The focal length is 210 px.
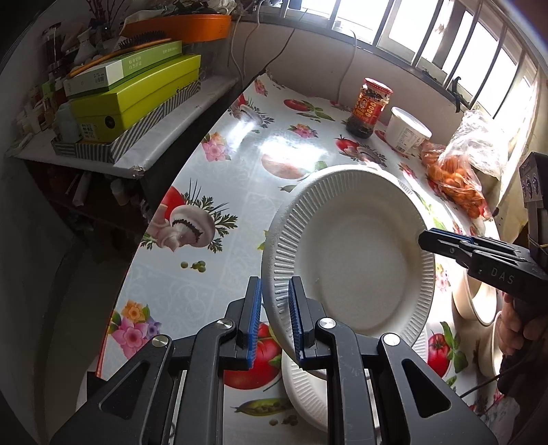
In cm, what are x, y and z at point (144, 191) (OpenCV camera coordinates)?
(-23.8, -7.1, 33.4)

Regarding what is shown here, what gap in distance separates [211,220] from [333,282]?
146mm

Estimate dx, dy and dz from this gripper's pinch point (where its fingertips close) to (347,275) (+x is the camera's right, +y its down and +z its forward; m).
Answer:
(0.057, 0.000, 0.020)

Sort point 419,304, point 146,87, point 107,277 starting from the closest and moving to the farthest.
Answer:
point 419,304 < point 146,87 < point 107,277

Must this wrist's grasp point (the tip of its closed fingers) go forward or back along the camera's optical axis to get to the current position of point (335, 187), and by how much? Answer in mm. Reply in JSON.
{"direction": "forward", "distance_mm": 26}

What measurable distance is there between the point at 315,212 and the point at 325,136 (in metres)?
0.293

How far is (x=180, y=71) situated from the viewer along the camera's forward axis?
311 mm

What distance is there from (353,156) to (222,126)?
0.786ft

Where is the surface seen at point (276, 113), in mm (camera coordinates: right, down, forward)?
(8, -247, 397)

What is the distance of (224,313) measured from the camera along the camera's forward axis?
0.582 ft

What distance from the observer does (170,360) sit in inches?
2.43

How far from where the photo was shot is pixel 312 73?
1.600 ft

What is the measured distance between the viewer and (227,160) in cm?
28.3

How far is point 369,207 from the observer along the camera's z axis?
0.557 feet

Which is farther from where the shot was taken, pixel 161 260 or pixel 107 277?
pixel 107 277

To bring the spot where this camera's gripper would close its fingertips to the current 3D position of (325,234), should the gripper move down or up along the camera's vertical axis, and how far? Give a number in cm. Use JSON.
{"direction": "up", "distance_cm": 3.1}

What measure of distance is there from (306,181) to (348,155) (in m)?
0.255

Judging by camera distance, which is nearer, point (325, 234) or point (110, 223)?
point (325, 234)

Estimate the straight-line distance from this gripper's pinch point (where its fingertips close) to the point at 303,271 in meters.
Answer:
0.024

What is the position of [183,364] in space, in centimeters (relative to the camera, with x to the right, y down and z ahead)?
(-3.4, 5.2, 6.4)

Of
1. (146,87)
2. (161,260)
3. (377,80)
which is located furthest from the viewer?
(377,80)

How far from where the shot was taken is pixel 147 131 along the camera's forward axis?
0.305 meters

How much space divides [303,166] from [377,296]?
22.2 centimetres

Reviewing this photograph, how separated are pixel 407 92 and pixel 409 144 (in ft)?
0.837

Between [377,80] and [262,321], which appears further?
[377,80]

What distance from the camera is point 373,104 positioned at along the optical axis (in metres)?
0.343

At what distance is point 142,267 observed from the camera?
6.99 inches
